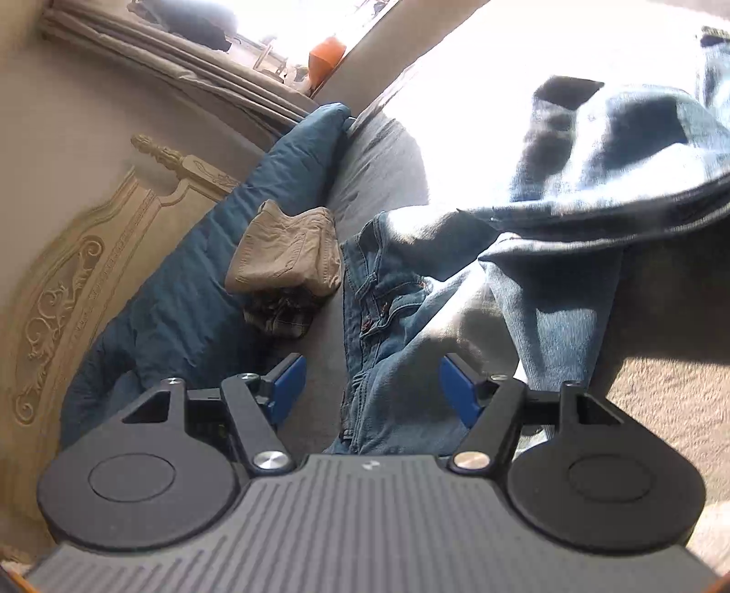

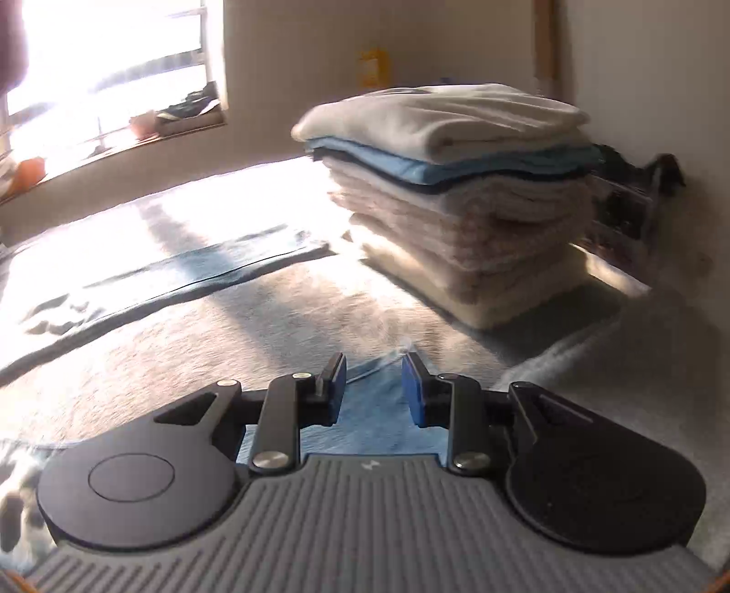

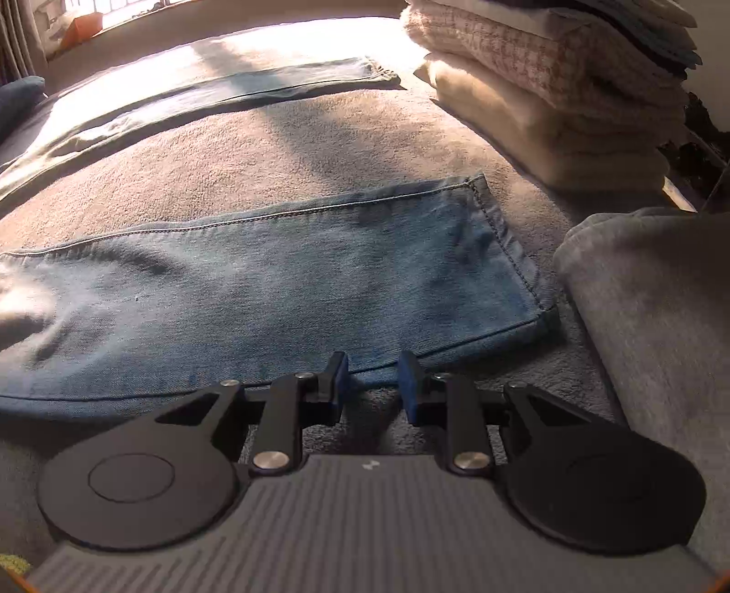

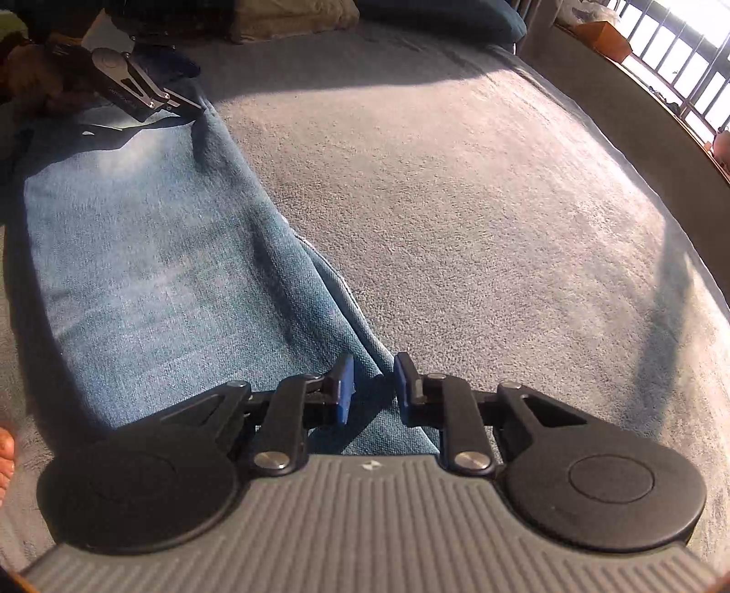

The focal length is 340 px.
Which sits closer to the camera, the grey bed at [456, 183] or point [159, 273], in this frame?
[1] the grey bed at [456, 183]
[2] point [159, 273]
[2]
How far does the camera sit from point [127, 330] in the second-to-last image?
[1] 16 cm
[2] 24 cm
[1]
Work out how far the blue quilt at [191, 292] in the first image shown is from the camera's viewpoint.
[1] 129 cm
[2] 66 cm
[2]
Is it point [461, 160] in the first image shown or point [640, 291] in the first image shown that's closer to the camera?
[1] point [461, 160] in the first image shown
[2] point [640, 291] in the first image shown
[2]
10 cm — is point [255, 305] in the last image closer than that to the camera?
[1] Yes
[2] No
[2]
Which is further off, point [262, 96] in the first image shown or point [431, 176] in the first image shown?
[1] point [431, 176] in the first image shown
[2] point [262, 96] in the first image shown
[2]
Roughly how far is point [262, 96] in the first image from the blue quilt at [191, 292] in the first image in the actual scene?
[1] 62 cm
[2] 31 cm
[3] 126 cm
[3]
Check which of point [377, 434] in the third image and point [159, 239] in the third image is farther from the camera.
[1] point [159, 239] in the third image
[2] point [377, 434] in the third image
[1]
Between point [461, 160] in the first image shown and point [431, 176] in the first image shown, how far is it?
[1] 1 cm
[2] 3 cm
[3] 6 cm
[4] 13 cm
[3]
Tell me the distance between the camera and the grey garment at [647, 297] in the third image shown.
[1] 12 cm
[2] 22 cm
[1]
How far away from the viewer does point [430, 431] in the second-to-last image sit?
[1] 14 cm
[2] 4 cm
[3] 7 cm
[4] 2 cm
[1]
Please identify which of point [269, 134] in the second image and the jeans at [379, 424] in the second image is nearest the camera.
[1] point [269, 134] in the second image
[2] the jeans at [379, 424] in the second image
[2]
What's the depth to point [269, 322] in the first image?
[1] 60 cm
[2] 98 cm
[1]
